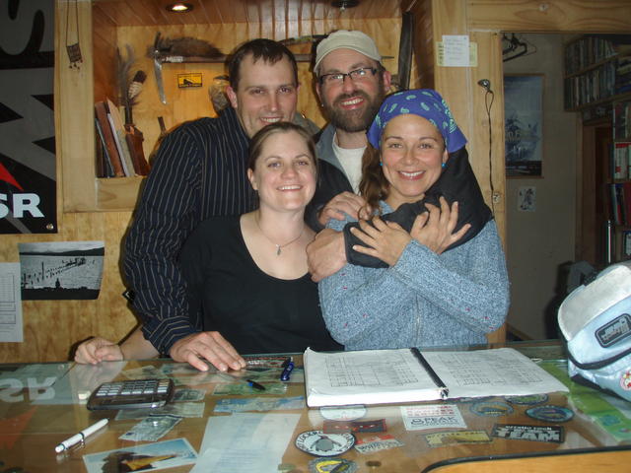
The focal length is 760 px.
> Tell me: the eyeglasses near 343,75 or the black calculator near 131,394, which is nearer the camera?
It looks like the black calculator is nearer.
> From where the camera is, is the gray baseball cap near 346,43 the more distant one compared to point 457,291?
yes
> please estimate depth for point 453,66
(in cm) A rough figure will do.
It's roughly 223 cm from the lens.
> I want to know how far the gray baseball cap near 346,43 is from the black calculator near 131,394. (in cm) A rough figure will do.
roughly 108 cm
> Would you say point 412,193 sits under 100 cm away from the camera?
no
